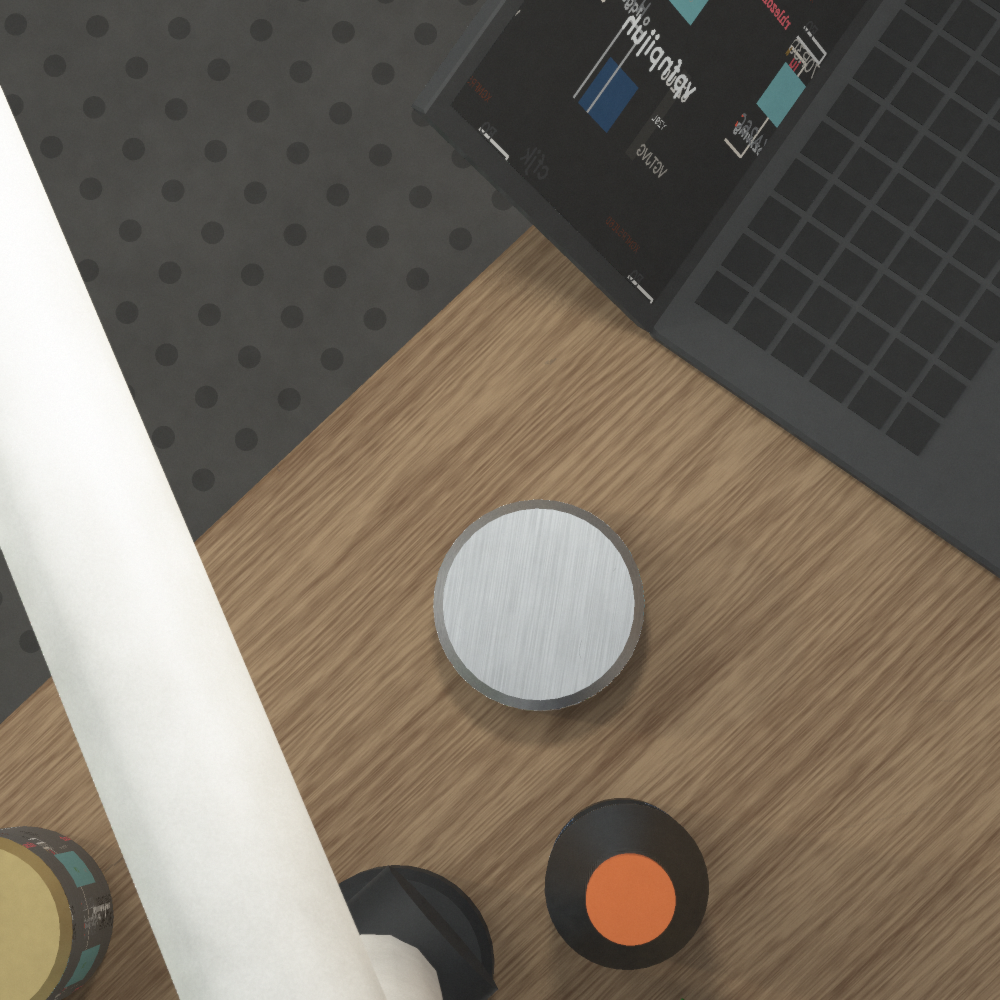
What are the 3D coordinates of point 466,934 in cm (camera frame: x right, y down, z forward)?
(-1.3, 17.3, 121.7)

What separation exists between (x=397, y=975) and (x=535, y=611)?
0.805 ft

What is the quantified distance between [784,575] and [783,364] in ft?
0.285

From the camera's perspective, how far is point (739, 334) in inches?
49.44

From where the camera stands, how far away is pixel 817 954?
1247 mm

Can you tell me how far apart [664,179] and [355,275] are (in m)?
0.824

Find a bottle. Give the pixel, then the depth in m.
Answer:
(626,884), 1.022 m

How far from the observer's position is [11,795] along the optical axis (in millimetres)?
1261

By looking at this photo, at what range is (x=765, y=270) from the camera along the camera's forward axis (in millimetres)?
1258

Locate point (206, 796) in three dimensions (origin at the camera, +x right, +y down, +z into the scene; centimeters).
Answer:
(-7.1, 7.2, 74.3)

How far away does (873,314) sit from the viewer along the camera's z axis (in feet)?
4.117

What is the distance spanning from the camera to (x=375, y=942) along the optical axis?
1084 mm

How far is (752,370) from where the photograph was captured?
1254mm

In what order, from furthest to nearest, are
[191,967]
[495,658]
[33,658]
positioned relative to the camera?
[33,658] → [495,658] → [191,967]

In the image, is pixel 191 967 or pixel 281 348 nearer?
pixel 191 967

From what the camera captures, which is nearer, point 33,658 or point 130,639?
point 130,639

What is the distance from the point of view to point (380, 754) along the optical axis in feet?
4.128

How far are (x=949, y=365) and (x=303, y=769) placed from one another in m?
0.313
